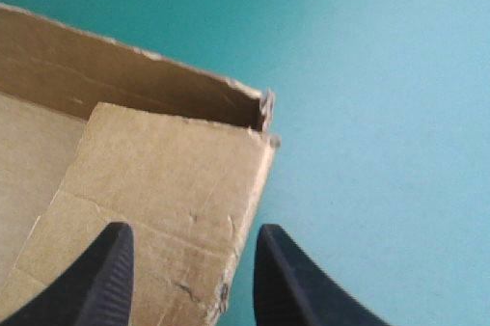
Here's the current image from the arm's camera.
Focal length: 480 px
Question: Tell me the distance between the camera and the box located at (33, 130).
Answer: Estimated at 30.2 cm.

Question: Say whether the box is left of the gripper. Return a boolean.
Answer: true

